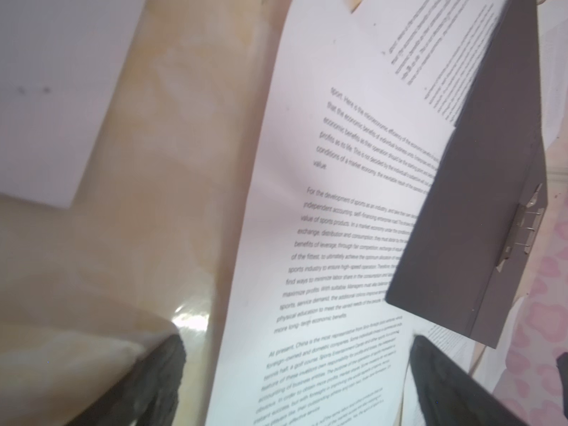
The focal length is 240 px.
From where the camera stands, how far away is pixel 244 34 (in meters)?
0.086

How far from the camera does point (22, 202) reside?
0.216 ft

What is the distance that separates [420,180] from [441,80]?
6.7cm

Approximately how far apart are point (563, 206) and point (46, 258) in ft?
3.381

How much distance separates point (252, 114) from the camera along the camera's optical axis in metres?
0.094

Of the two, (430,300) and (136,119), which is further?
(430,300)

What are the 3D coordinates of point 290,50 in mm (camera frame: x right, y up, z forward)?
(3, 61, 96)

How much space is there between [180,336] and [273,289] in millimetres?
43

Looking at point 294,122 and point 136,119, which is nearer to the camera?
point 136,119

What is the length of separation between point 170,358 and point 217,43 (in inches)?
4.08

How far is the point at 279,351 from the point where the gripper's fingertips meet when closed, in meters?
0.042

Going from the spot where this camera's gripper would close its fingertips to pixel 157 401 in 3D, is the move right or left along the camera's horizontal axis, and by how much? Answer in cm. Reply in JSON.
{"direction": "left", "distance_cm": 4.6}

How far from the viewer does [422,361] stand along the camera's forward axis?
3.32 inches

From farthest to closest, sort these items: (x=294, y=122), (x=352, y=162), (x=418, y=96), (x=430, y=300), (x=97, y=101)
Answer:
(x=430, y=300), (x=418, y=96), (x=352, y=162), (x=294, y=122), (x=97, y=101)

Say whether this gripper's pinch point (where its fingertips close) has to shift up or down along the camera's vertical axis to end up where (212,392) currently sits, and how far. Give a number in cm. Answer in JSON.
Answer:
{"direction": "down", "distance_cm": 2.6}

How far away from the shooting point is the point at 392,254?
17.5cm

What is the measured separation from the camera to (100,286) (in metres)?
0.079

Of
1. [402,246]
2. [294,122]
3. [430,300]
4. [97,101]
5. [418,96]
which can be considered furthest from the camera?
[430,300]

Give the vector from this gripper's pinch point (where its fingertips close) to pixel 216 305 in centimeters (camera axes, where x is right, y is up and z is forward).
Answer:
(-3.2, 1.4, 0.9)

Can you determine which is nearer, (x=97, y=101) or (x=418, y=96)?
(x=97, y=101)

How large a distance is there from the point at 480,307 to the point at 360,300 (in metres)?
0.301

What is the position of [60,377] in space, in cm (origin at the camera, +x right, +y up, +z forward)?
(-7.0, -4.9, 7.9)

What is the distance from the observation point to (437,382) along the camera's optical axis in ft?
0.247

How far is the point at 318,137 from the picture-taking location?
0.114 metres

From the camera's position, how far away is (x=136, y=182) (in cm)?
7.9

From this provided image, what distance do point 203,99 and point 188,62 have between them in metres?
0.011

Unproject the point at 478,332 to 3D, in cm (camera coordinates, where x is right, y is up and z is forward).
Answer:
(30.7, -17.6, 36.2)
